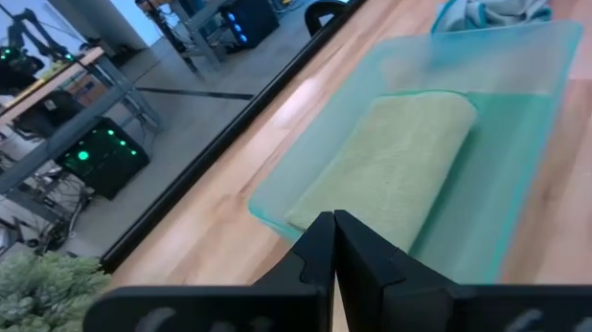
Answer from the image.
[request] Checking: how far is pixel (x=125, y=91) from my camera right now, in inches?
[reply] I'd say 104.8 inches.
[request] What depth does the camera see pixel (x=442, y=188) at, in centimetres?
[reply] It's roughly 26.7 centimetres from the lens.
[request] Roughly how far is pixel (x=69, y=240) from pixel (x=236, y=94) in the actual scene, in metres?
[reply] It's about 1.691 metres.
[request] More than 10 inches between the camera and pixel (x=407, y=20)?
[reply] yes
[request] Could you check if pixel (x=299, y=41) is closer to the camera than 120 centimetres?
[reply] no
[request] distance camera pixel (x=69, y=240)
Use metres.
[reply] 2.306 metres, roughly.
